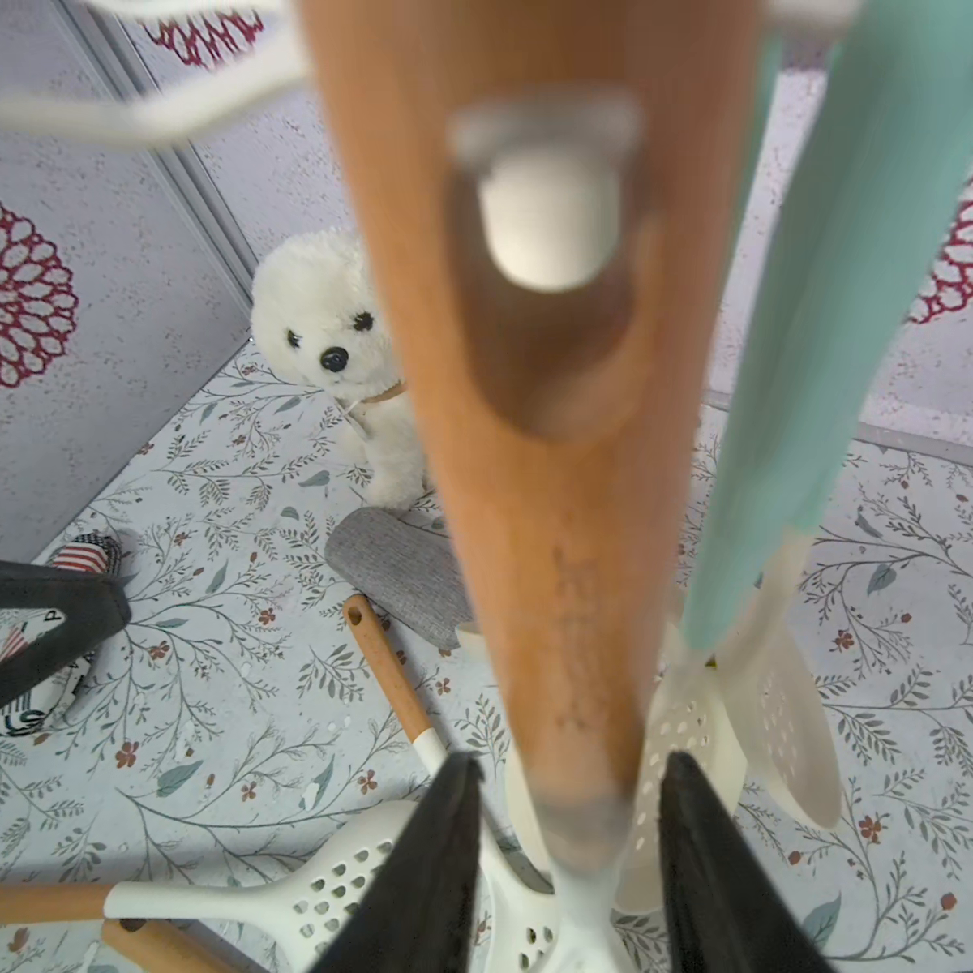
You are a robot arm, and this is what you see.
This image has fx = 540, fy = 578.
Before grasping the orange handle at <155, 944>, what lateral and vertical alignment move is needed? Use cm.
Answer:
left: 25.6 centimeters, then down: 30.2 centimeters
Is the wooden handle at <360, 616> to the gripper's left or to its right?
Answer:
left
If the gripper moves 13 centimeters in the direction it points, is it still short of the wooden handle at <360, 616>, or not? Yes or no?
Answer:
yes
